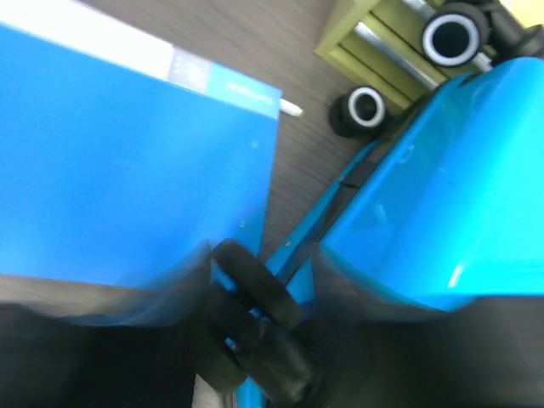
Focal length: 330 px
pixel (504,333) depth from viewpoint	4cm
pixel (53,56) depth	30cm
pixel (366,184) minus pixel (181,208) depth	-7cm
